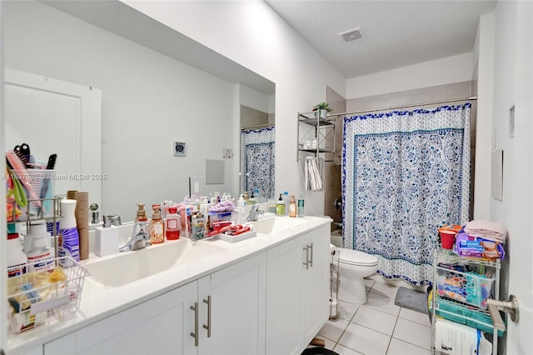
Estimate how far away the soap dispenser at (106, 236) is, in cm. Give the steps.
Endpoints: (107, 215), (105, 256)
Actual span ≈ 16.9 cm
Span in pixels = √((107 − 105)² + (256 − 215)²) = 41 px
Focal length ≈ 260 px
Distance from the camera = focal length × actual span / span in pixels = 260 × 16.9 / 41 = 107.2 cm
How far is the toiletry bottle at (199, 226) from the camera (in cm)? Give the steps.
Endpoints: (198, 212), (198, 240)
Actual span ≈ 14.6 cm
Span in pixels = 240 − 212 = 28 px
Distance from the camera = focal length × actual span / span in pixels = 260 × 14.6 / 28 = 135.6 cm
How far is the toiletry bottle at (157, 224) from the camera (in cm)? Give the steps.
Endpoints: (157, 204), (157, 244)
Actual span ≈ 19.3 cm
Span in pixels = 244 − 204 = 40 px
Distance from the camera = focal length × actual span / span in pixels = 260 × 19.3 / 40 = 125.5 cm
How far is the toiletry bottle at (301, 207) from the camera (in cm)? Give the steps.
Endpoints: (301, 195), (301, 217)
Actual span ≈ 18.4 cm
Span in pixels = 217 − 195 = 22 px
Distance from the camera = focal length × actual span / span in pixels = 260 × 18.4 / 22 = 217.5 cm
